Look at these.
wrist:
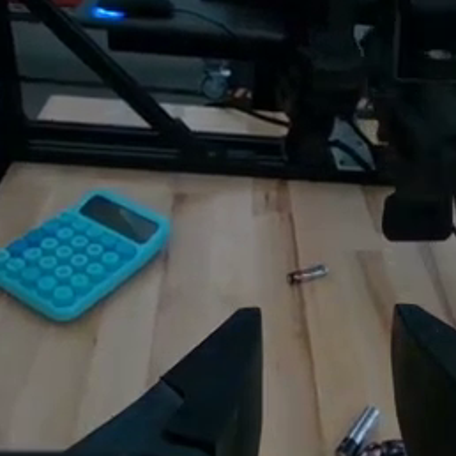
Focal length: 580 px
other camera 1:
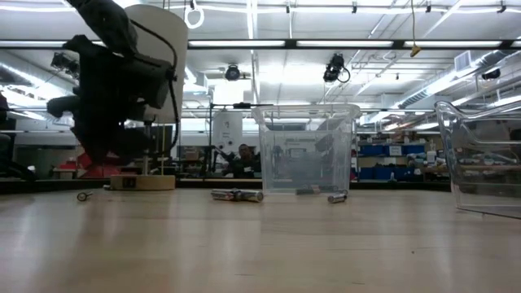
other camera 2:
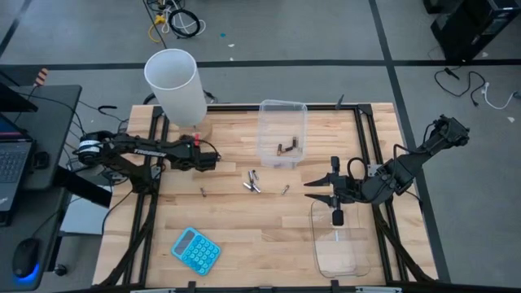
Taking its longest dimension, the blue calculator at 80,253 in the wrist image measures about 160 mm.
